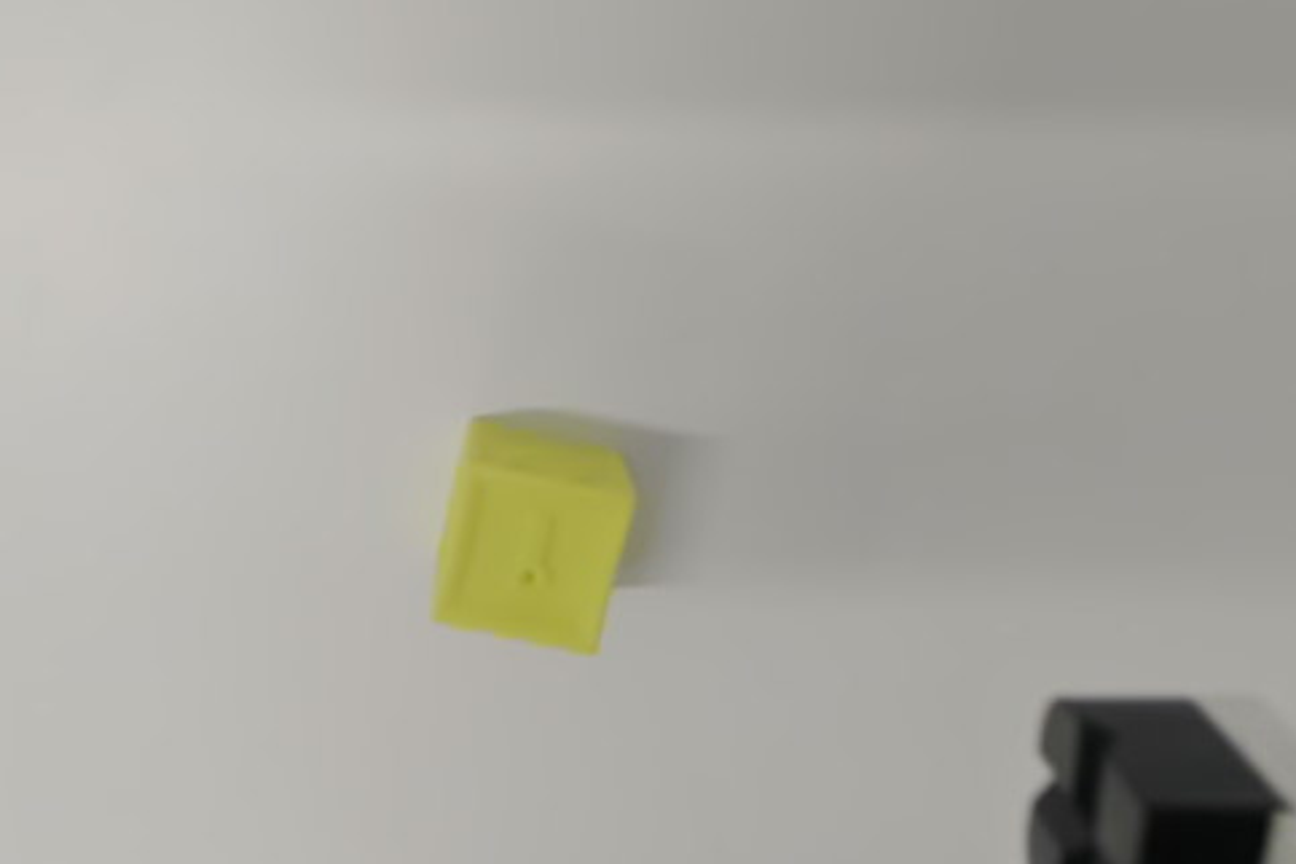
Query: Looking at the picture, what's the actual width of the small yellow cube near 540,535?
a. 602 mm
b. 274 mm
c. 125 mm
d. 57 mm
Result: d
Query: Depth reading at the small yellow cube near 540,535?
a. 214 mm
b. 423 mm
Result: b
